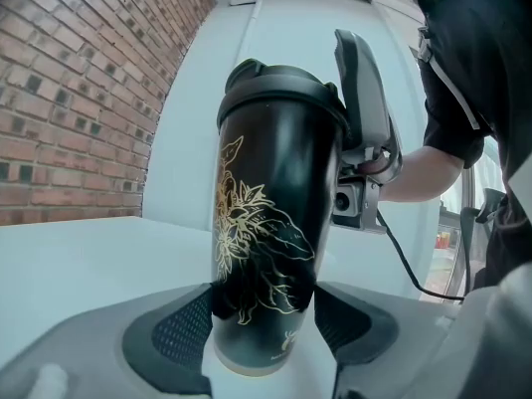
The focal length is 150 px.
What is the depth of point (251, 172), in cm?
8.1
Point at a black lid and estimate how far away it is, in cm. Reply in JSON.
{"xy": [253, 80], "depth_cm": 7.7}
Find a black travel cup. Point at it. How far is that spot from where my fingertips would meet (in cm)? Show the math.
Where the fingertips would meet: at (271, 279), depth: about 11.0 cm
Black travel cup: at (281, 121), depth: about 7.6 cm
Ahead = object depth - fingertip depth = 7.6 - 11.0 = -3.4 cm
Right of the fingertips: about 0.4 cm
Down from the fingertips: about -10.3 cm
Distance = sqrt(ahead^2 + right^2 + down^2) = sqrt((-3.4)^2 + 0.4^2 + (-10.3)^2) = 10.9 cm
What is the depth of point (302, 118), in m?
0.076
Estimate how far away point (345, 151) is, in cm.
11.2
